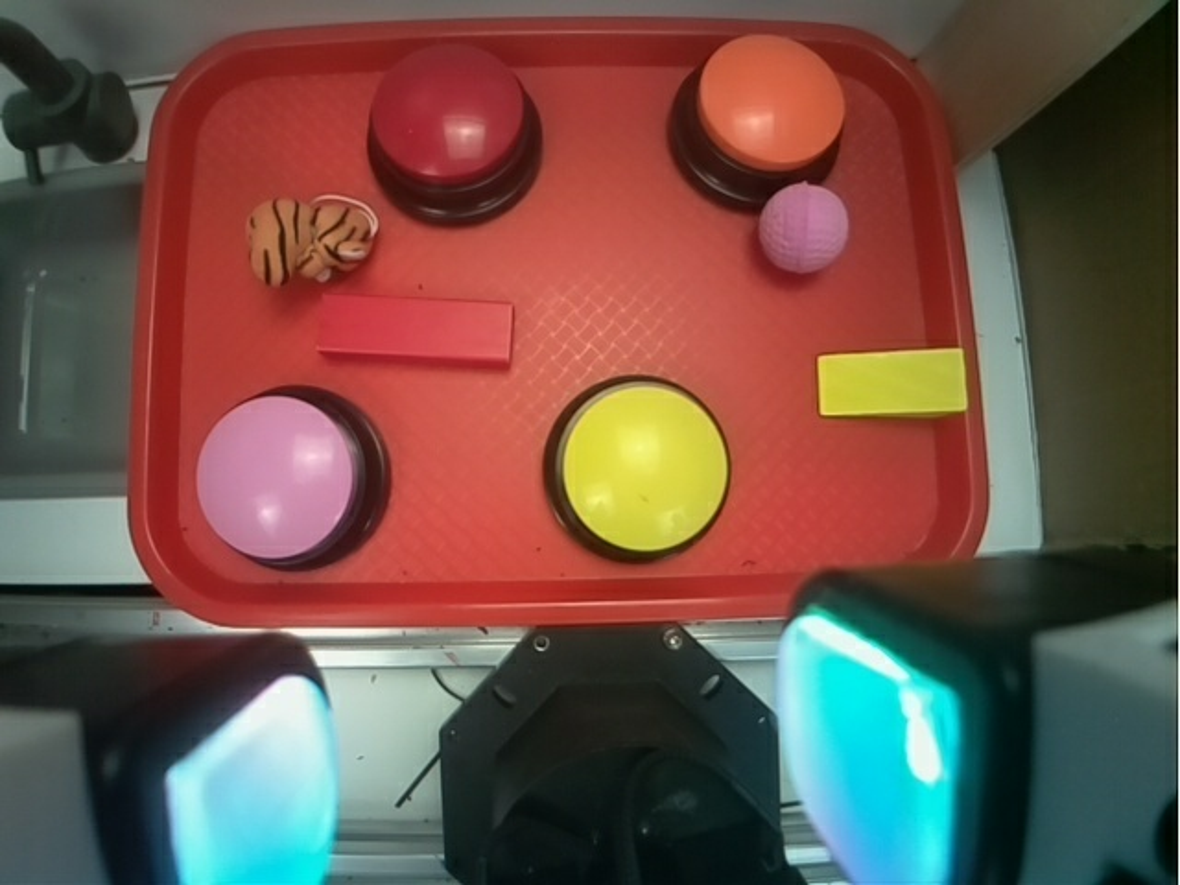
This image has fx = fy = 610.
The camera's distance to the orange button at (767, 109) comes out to 27.9cm.
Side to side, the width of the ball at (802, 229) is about 4.2cm.
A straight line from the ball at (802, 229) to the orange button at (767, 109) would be 6.0cm long.
